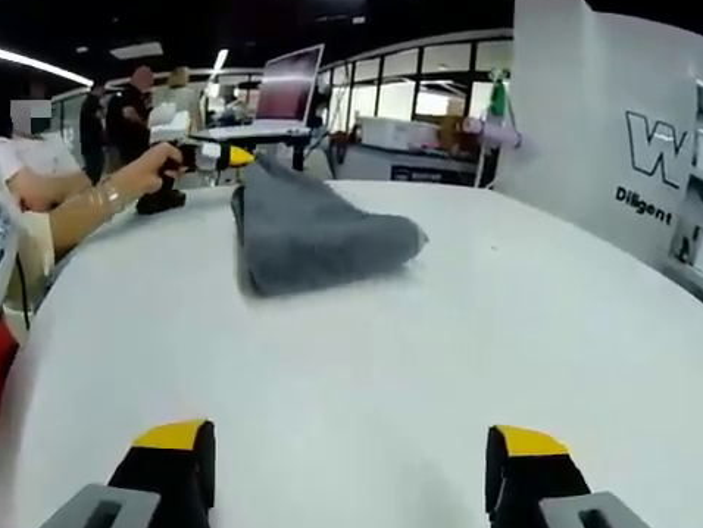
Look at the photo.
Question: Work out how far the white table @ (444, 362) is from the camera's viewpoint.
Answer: approx. 8.3 inches

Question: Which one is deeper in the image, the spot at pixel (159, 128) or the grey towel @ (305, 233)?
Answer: the spot at pixel (159, 128)

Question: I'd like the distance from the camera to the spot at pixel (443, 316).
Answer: approx. 10.4 inches

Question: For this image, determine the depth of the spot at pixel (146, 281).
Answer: approx. 10.4 inches

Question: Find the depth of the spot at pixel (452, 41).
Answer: approx. 127.9 inches

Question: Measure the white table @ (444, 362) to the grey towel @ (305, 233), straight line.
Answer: approx. 6.9 inches

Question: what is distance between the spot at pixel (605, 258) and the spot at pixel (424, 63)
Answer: approx. 175.0 inches

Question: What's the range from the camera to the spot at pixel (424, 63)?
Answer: approx. 150.7 inches

